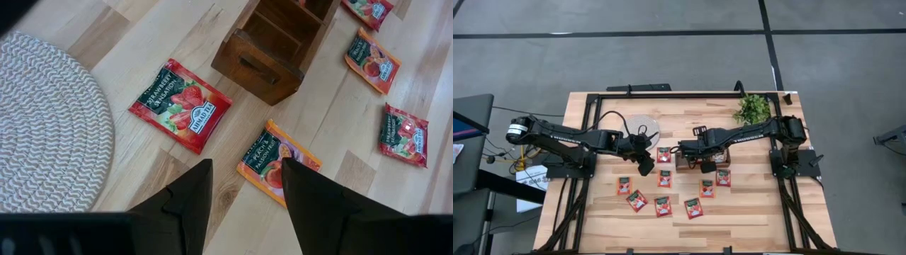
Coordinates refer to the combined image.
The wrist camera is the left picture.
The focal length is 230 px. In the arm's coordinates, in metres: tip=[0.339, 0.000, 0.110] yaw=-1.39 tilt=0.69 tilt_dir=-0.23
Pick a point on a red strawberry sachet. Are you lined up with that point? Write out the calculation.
Red strawberry sachet: pixel (180, 105)
Spot straight below the gripper: (201, 182)
Gap right in the image ≈ -0.024 m
Gap up in the image ≈ 0.069 m
Image right, in the arm's axes = (cos(yaw), sin(yaw)) = (cos(-1.39), sin(-1.39)) = (0.180, -0.984)
Image up, in the arm's axes = (-sin(yaw), cos(yaw)) = (0.984, 0.180)
Move = gap right × image right + gap up × image up = -0.024 × (0.180, -0.984) + 0.069 × (0.984, 0.180) = (0.064, 0.036) m
Target = tip + move = (0.339, 0.000) + (0.064, 0.036) = (0.403, 0.036) m
Length of the move = √(0.064² + 0.036²) = 0.073 m
Lined up (within 0.02 m)? 0.073 ≥ 0.02, so no
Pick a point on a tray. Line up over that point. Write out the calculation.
Tray: pixel (258, 64)
Spot straight below the gripper: (201, 182)
Gap right in the image ≈ 0.035 m
Gap up in the image ≈ 0.095 m
Image right, in the arm's axes = (cos(yaw), sin(yaw)) = (cos(-1.39), sin(-1.39)) = (0.180, -0.984)
Image up, in the arm's axes = (-sin(yaw), cos(yaw)) = (0.984, 0.180)
Move = gap right × image right + gap up × image up = 0.035 × (0.180, -0.984) + 0.095 × (0.984, 0.180) = (0.100, -0.017) m
Target = tip + move = (0.339, 0.000) + (0.100, -0.017) = (0.439, -0.017) m
Length of the move = √(0.100² + (-0.017)²) = 0.101 m
Lined up to begin with (within 0.02 m)? 0.101 ≥ 0.02, so no
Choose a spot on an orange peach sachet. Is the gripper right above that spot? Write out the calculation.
Orange peach sachet: pixel (276, 162)
Spot straight below the gripper: (201, 182)
Gap right in the image ≈ 0.074 m
Gap up in the image ≈ 0.021 m
Image right, in the arm's axes = (cos(yaw), sin(yaw)) = (cos(-1.39), sin(-1.39)) = (0.180, -0.984)
Image up, in the arm's axes = (-sin(yaw), cos(yaw)) = (0.984, 0.180)
Move = gap right × image right + gap up × image up = 0.074 × (0.180, -0.984) + 0.021 × (0.984, 0.180) = (0.034, -0.069) m
Target = tip + move = (0.339, 0.000) + (0.034, -0.069) = (0.373, -0.069) m
Length of the move = √(0.034² + (-0.069)²) = 0.077 m
Lined up (within 0.02 m)? 0.077 ≥ 0.02, so no
